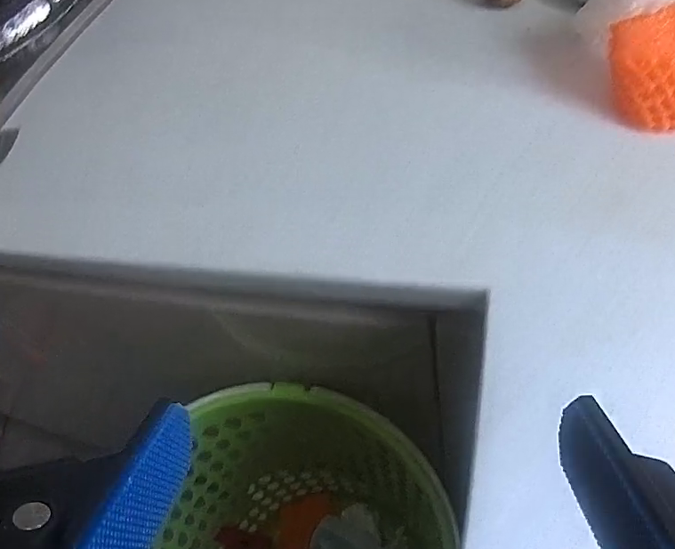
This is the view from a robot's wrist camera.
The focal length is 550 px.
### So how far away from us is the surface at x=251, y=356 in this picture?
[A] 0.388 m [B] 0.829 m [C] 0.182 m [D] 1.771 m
[A]

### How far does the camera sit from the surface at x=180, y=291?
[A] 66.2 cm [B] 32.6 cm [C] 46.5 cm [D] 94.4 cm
[B]

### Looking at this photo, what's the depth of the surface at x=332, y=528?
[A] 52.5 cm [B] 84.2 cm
[A]

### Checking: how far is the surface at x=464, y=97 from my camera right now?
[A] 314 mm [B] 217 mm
[A]

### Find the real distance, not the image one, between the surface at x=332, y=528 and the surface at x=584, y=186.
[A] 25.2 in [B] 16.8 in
[B]

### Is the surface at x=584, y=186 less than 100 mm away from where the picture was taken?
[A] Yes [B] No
[B]

